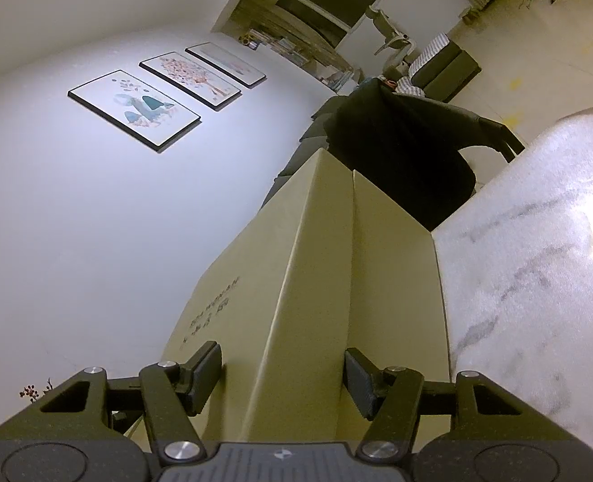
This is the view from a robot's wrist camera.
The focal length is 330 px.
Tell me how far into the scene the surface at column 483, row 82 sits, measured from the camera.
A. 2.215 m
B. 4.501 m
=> A. 2.215 m
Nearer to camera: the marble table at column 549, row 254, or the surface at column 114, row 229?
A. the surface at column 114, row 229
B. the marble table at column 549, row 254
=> B. the marble table at column 549, row 254
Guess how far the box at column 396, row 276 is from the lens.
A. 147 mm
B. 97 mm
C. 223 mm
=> C. 223 mm
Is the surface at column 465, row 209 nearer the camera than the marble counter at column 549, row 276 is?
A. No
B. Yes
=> A. No
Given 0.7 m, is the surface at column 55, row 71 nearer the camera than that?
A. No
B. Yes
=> A. No
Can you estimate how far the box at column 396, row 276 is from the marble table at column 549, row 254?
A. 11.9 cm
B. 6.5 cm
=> A. 11.9 cm
